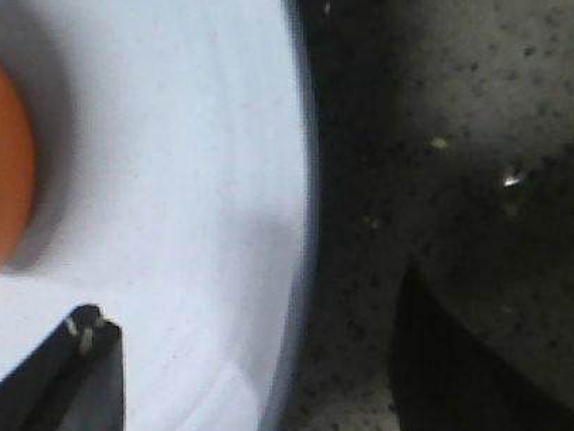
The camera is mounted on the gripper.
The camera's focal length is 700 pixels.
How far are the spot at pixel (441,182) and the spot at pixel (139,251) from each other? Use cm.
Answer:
7.4 cm
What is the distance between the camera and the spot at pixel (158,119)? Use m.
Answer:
0.157 m
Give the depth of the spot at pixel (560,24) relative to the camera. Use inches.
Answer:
4.7 in
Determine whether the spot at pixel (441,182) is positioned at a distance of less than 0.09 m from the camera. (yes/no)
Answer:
no
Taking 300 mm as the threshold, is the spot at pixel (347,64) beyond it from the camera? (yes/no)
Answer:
no
